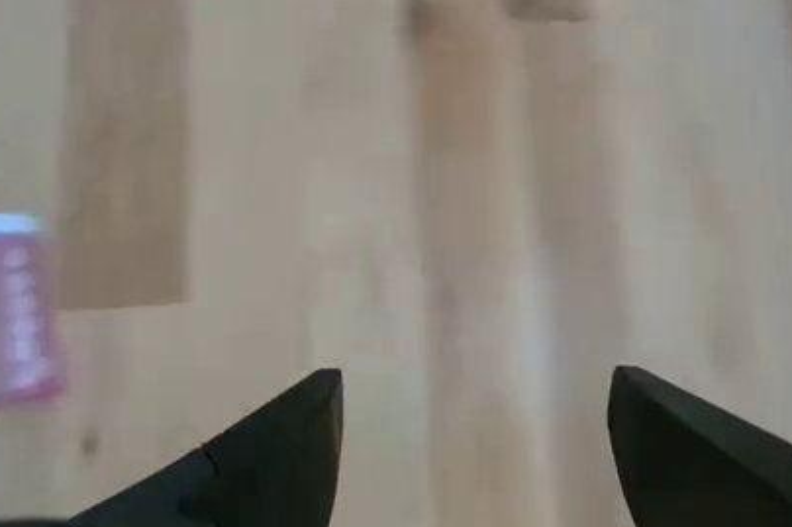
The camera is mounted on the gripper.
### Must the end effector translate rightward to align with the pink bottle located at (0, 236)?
no

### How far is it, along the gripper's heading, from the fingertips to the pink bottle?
roughly 120 millimeters

